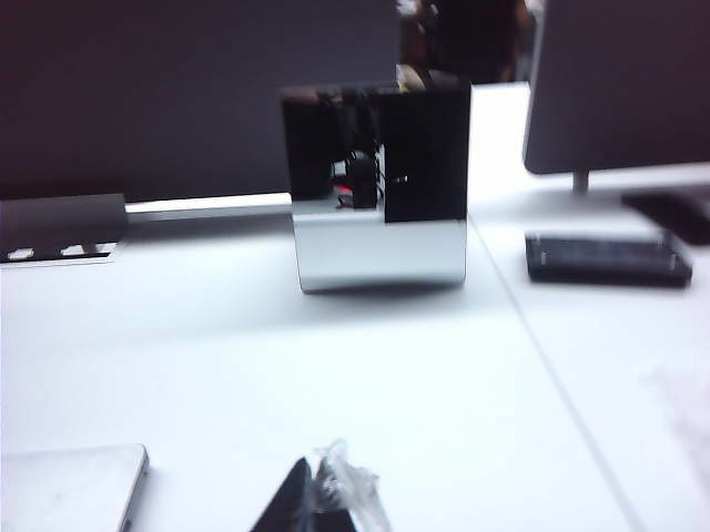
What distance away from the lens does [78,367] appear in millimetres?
514

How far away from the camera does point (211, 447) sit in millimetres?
419

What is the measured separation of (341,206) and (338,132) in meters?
0.080

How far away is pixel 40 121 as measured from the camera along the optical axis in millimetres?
737

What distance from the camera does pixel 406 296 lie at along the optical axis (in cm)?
59.8

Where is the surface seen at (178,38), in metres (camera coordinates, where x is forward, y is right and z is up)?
(0.690, -0.249, 0.308)

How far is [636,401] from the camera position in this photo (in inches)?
17.27

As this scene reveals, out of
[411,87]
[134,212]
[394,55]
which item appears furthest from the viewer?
[134,212]

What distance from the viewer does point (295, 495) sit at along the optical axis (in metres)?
0.089

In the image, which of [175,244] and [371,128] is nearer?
[371,128]

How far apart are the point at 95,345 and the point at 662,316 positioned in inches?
23.96

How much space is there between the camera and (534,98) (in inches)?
29.72

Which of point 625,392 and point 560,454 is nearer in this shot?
point 560,454

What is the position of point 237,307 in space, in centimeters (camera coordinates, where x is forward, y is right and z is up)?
(59.4, -14.5, -5.1)

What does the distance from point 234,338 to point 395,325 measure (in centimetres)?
17.5

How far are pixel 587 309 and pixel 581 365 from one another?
0.098 m

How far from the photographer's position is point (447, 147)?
0.533 m

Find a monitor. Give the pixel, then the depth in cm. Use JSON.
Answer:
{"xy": [621, 89], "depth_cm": 74.6}
